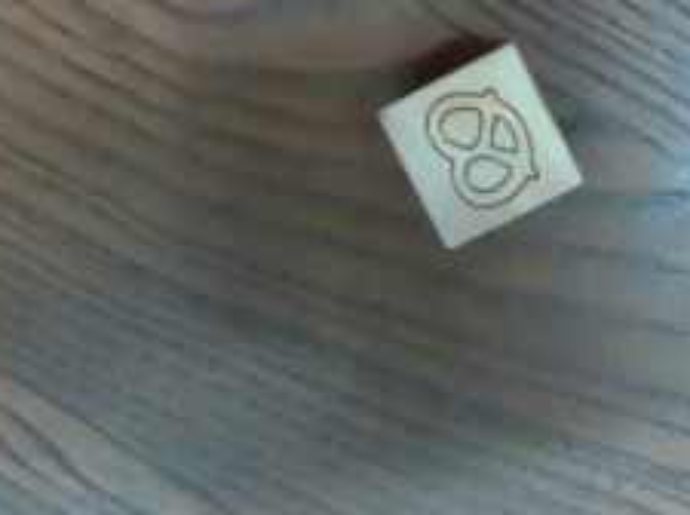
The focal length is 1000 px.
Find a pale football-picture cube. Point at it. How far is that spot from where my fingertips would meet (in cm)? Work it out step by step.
Where the fingertips would meet: at (398, 514), depth ≈ 9.5 cm
Pale football-picture cube: at (476, 139), depth ≈ 19.0 cm
Forward = object depth − fingertip depth = 19.0 − 9.5 = 9.5 cm
Right of the fingertips ≈ 1.4 cm
Down from the fingertips ≈ -3.8 cm
Total distance = √(forward² + right² + down²) = √(9.5² + 1.4² + (-3.8)²) = 10.3 cm
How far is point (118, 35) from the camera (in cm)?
22.5
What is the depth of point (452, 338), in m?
0.226
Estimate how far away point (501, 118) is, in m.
0.189
